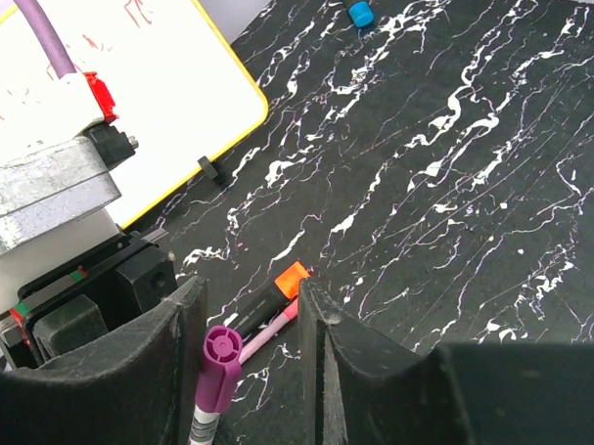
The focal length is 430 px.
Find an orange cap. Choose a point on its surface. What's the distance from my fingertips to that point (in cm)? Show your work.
Where the fingertips would meet: pixel (250, 285), depth ≈ 14.9 cm
Orange cap: pixel (288, 282), depth ≈ 44.1 cm
Ahead = object depth - fingertip depth = 44.1 - 14.9 = 29.2 cm
Right of the fingertips ≈ 2.4 cm
Down from the fingertips ≈ 3.1 cm
Distance = sqrt(ahead^2 + right^2 + down^2) = sqrt(29.2^2 + 2.4^2 + 3.1^2) = 29.5 cm
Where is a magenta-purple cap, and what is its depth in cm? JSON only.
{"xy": [221, 343], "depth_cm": 13.0}
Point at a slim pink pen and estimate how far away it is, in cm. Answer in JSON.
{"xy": [258, 340], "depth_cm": 43.4}
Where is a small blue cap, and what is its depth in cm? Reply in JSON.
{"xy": [359, 15], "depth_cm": 57.6}
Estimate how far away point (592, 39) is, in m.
0.437
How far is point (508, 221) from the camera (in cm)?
39.2
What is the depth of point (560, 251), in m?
0.362
